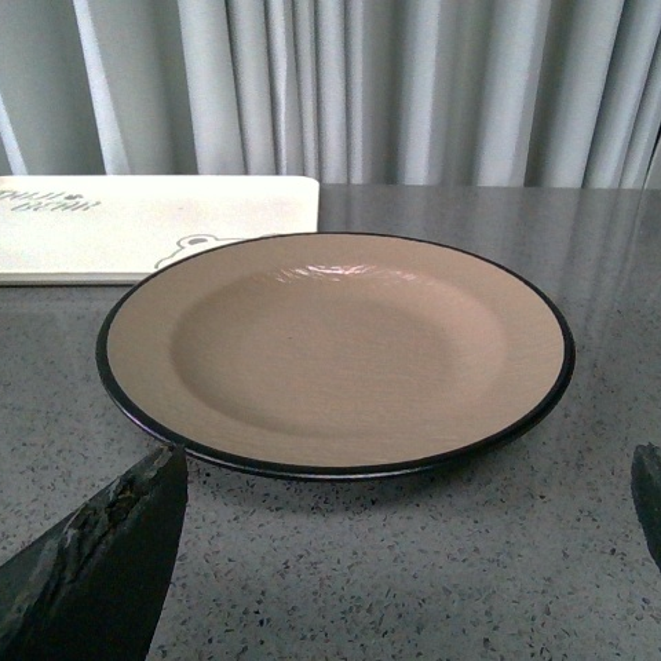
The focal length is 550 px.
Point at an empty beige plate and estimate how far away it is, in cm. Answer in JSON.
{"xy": [338, 344], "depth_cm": 31.4}
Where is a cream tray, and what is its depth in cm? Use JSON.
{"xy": [106, 227], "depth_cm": 51.7}
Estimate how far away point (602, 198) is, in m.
0.640
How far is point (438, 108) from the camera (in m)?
0.633
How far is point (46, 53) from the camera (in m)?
0.623
